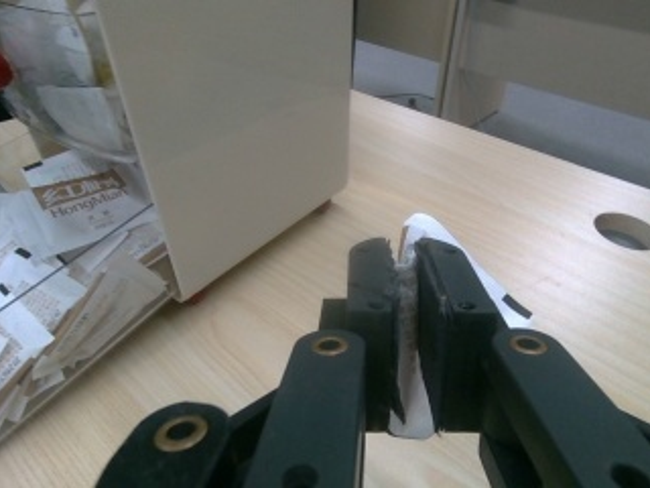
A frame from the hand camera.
Question: For this image, determine the depth of the point at (x=356, y=175). [cm] Answer in JSON.
Answer: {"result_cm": 39.0}

Question: Compute the norm of the vector from the point at (x=137, y=108) to the point at (x=165, y=249). [cm] Answer in JSON.
Answer: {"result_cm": 7.7}

Question: In this image, is the point at (x=128, y=245) over 20 centimetres away from the camera? Answer in JSON.
Answer: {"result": true}

Question: Calculate the distance from the point at (x=84, y=320) to the point at (x=486, y=202). [cm] Answer in JSON.
Answer: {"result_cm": 29.3}

Question: Which is further into the scene, the point at (x=486, y=202) or the point at (x=84, y=320)? Answer in JSON.
Answer: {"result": "point at (x=486, y=202)"}

Question: The point at (x=137, y=108) — depth in cm? Answer in JSON.
Answer: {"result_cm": 18.5}

Question: Measure the point at (x=356, y=175) to the point at (x=425, y=194), straight line. [cm] Answer in JSON.
Answer: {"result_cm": 6.4}

Question: Ranking the point at (x=165, y=249) and the point at (x=425, y=194) by distance from the camera, which comes out farther? Answer in JSON.
Answer: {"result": "point at (x=425, y=194)"}

